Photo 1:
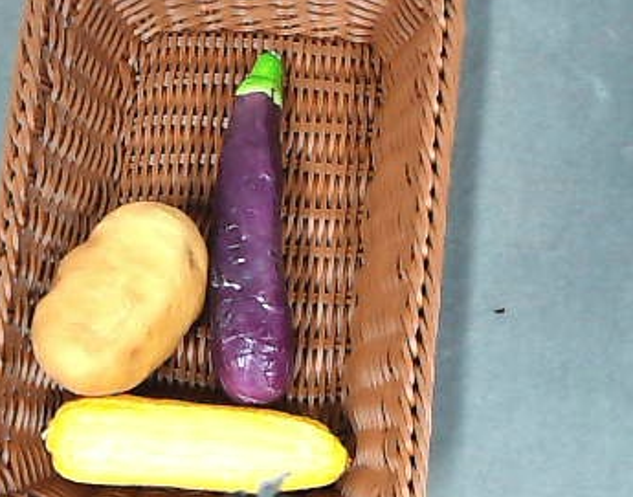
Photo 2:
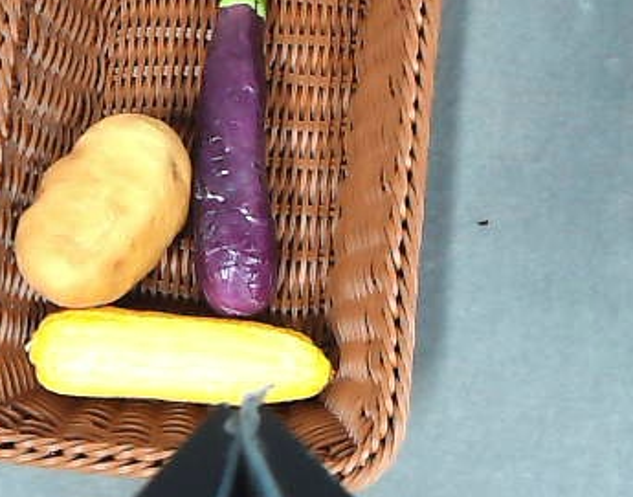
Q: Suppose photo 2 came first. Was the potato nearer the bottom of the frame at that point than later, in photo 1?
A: No.
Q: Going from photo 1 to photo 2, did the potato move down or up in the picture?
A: Up.
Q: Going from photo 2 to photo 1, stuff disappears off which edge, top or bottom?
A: Bottom.
